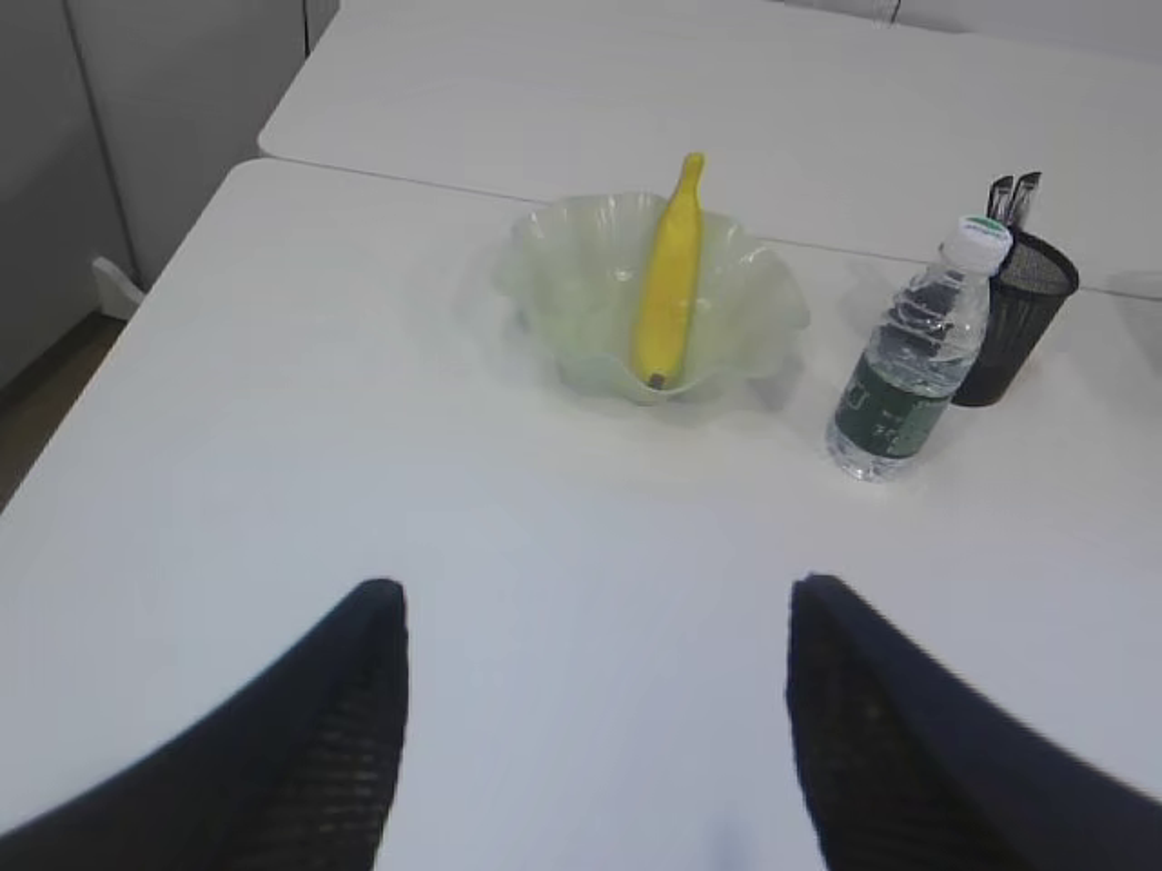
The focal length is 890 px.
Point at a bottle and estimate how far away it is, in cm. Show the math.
Position in the image: (921, 349)
Opposite edges: (848, 472), (998, 224)
Size in pixels = sqrt((998 - 848)**2 + (472 - 224)**2) = 290 px
True size ~ 17.8 cm
Distance = focal length * true size / size in pixels = 890 * 17.8 / 290 = 54.6 cm
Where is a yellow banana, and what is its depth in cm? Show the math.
Position in the image: (672, 276)
Opposite edges: (649, 265), (697, 275)
Size in pixels = sqrt((697 - 649)**2 + (275 - 265)**2) = 49 px
True size ~ 3.6 cm
Distance = focal length * true size / size in pixels = 890 * 3.6 / 49 = 65.4 cm
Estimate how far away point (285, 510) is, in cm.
50.0
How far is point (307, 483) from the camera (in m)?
0.515
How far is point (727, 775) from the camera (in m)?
0.427
